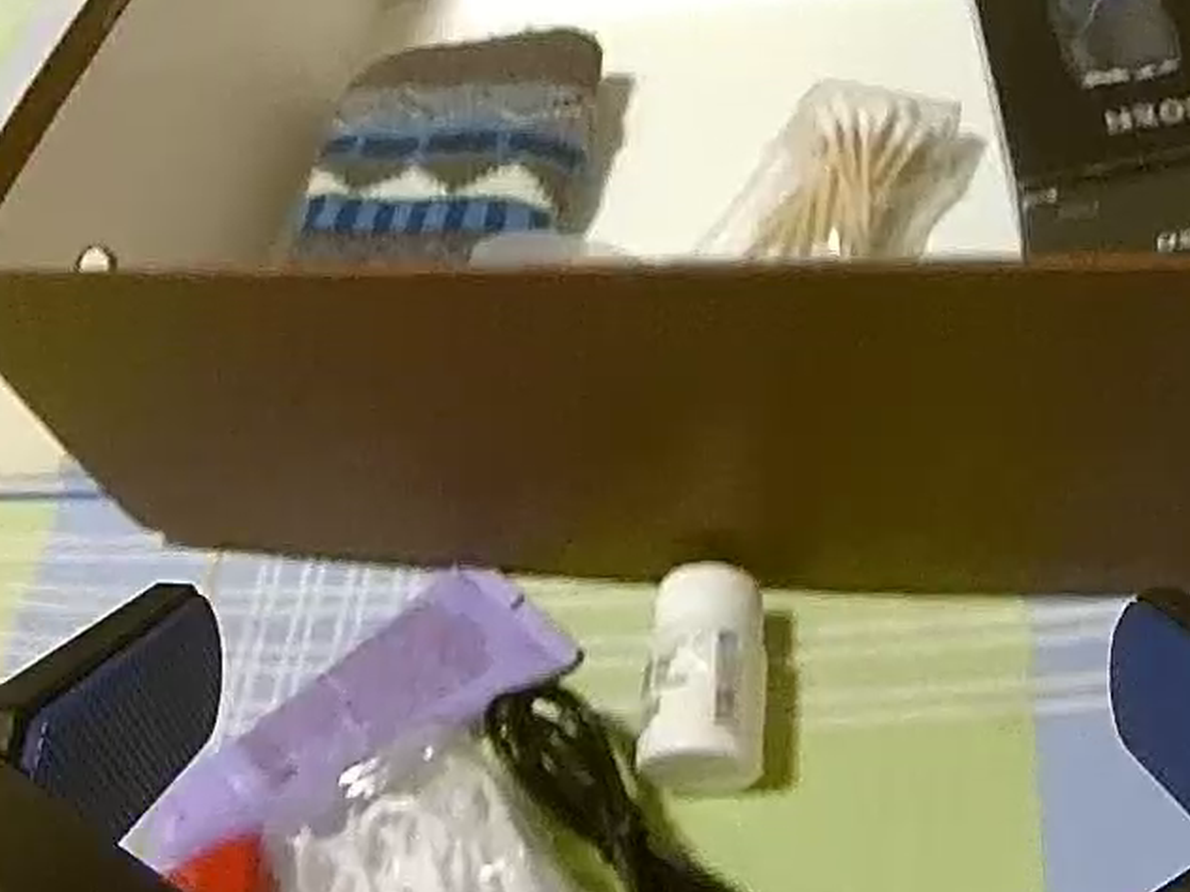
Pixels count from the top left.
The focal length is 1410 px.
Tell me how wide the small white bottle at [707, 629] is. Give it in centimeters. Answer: Something like 2.6 cm.
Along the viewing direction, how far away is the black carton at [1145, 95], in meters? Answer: Around 0.341 m.
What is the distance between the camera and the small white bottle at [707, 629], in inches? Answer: That's 11.9 in.
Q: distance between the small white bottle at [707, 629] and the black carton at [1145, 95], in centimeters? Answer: It comes to 17.1 cm.
